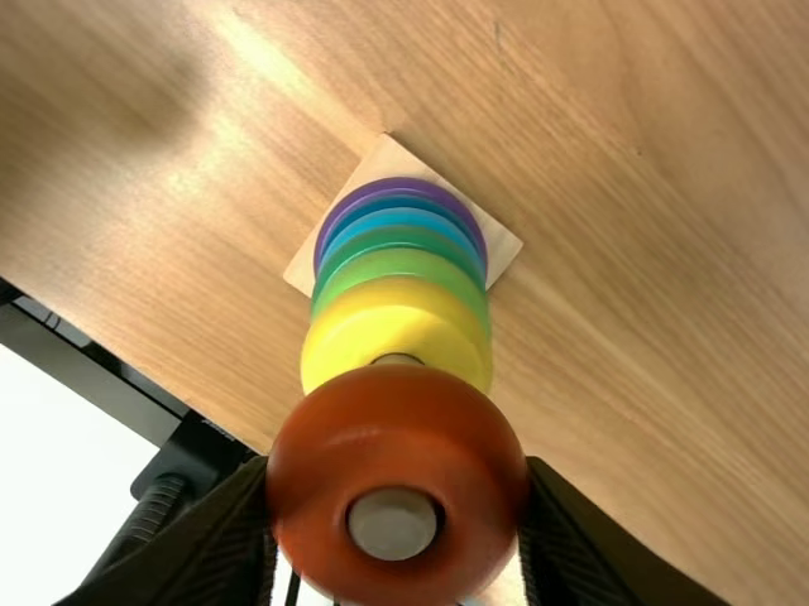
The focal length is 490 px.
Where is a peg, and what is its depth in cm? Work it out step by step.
Location: (393, 524)
Opposite edges: (348, 524), (436, 524)
Apparent size = 436 - 348 = 88 px
True size: about 1.3 cm
Distance = focal length * true size / apparent size = 490 * 1.3 / 88 = 7.2 cm
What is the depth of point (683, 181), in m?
0.237
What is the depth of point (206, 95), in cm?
22.8
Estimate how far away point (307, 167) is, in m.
0.239
